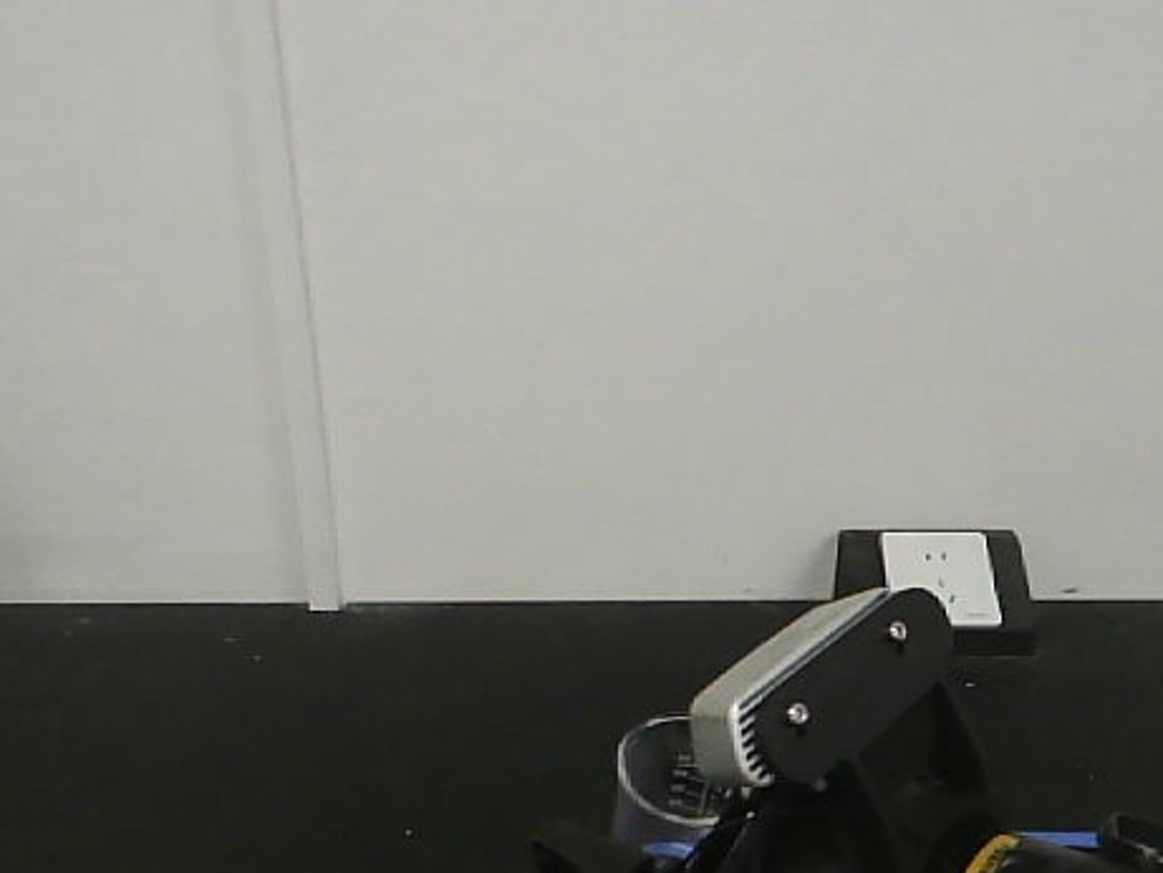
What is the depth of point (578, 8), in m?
0.87
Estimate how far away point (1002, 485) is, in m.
1.03
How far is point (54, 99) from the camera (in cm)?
89.5
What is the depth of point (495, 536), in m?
1.05
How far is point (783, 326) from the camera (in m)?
0.97
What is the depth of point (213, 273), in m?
0.95
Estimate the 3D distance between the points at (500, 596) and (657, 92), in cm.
43.0
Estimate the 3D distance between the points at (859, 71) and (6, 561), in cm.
79.8
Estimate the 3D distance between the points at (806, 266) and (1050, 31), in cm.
23.5
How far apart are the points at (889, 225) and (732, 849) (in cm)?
67.0
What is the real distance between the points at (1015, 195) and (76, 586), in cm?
83.2
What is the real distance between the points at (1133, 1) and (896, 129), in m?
0.18
